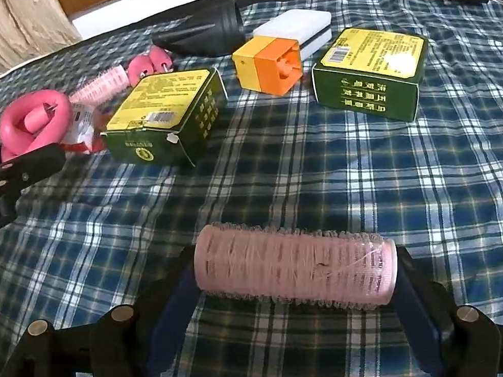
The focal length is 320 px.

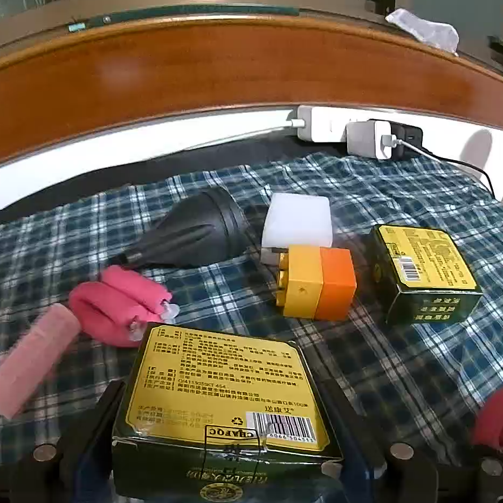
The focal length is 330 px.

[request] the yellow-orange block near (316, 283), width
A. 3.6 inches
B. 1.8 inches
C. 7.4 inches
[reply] B
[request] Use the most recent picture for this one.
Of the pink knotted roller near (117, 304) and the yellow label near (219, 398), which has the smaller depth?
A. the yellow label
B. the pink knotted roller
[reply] A
